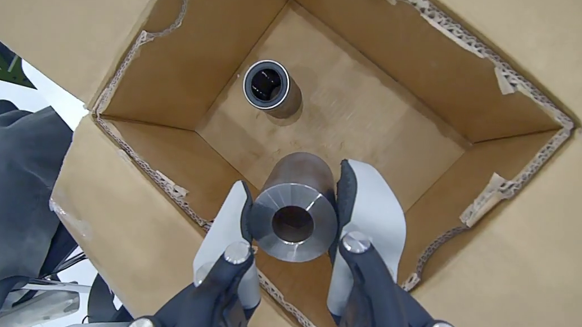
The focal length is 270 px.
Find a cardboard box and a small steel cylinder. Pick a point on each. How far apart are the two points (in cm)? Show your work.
Cardboard box: at (453, 45), depth: about 17.6 cm
Small steel cylinder: at (263, 76), depth: about 29.0 cm
Difference in the image plane: about 14.7 cm
Depth difference = 29.0 - 17.6 = 11.4 cm
Total distance = sqrt(difference in the image plane^2 + depth difference^2) = sqrt(14.7^2 + 11.4^2) = 18.6 cm
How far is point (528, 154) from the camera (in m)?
0.17
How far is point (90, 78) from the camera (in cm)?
22.2
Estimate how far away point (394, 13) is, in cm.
19.5
